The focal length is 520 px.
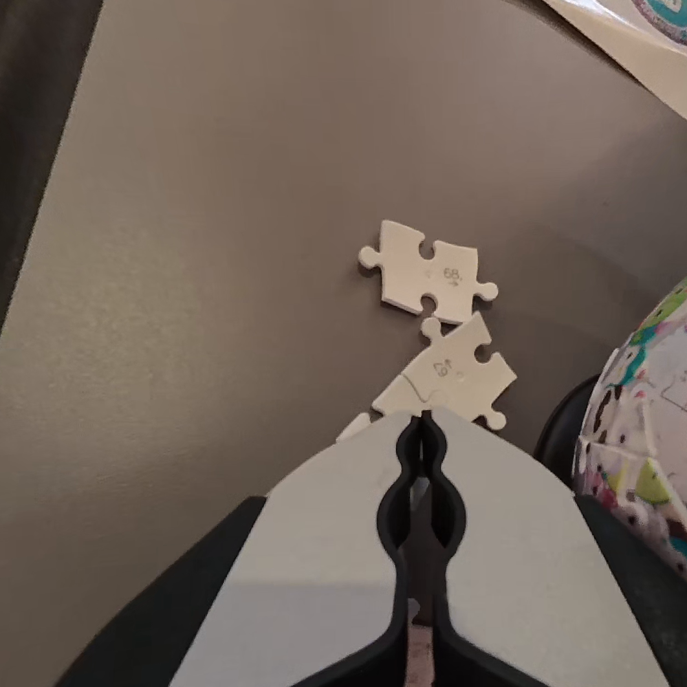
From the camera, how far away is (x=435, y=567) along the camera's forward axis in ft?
0.441

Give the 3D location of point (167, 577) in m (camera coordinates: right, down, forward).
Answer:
(-0.026, 0.036, 0.078)

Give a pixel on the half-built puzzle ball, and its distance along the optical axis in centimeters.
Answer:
(680, 403), 8.2 centimeters

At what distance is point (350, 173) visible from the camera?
16.5 centimetres

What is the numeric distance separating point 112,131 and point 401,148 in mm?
76

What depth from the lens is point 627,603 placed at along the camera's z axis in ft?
0.206

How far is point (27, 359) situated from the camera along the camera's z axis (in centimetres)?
13.1

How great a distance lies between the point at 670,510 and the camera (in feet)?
0.244

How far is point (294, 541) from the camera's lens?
0.272 ft

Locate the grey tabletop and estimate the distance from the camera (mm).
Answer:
(209, 167), 155 mm

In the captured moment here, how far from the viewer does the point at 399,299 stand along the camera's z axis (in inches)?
6.05

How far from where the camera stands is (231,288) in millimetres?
146

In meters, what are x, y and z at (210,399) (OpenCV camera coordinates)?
(-0.032, 0.016, 0.137)
